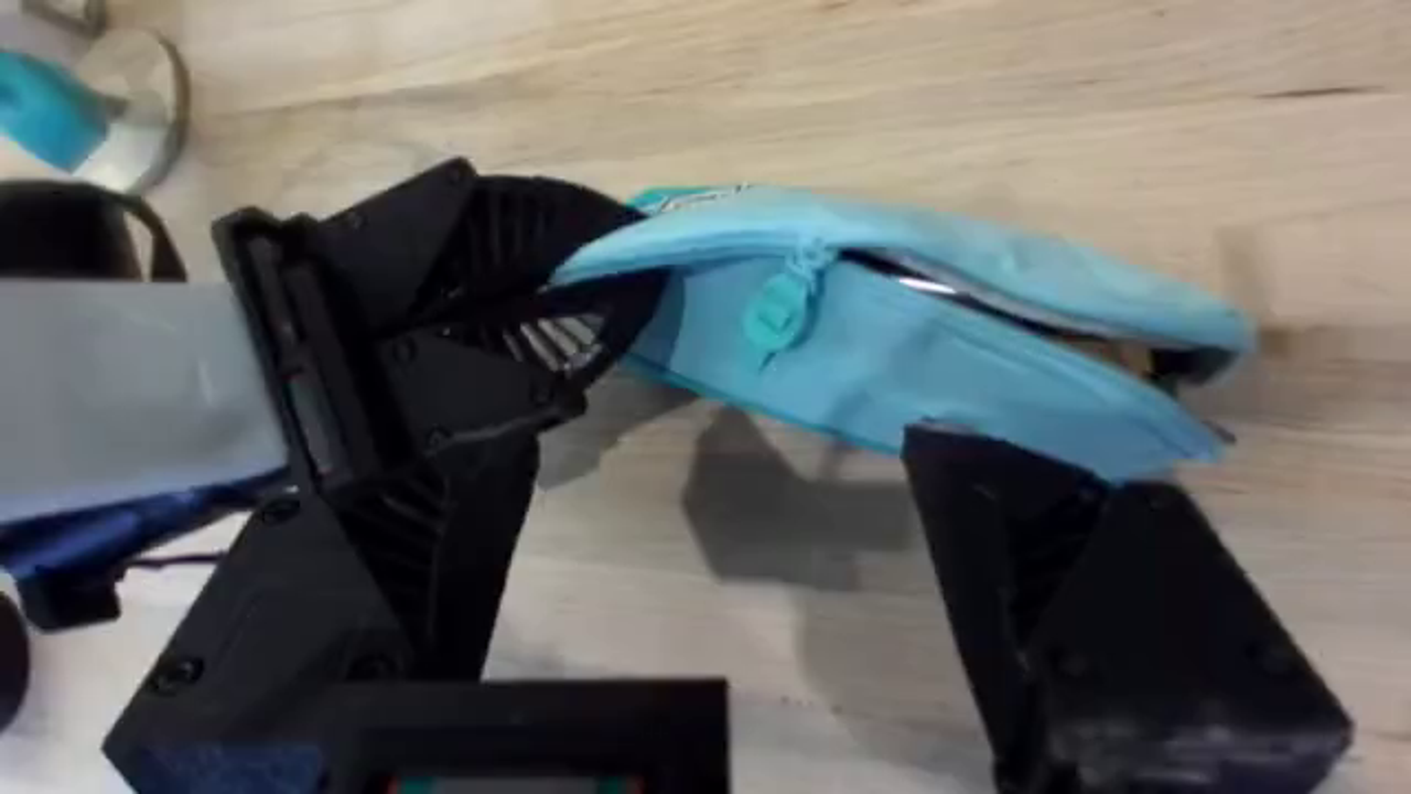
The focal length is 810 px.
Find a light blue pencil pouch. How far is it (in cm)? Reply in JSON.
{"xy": [865, 318], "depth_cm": 24.0}
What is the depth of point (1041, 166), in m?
0.302
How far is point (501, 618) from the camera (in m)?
0.377
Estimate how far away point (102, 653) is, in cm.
47.5
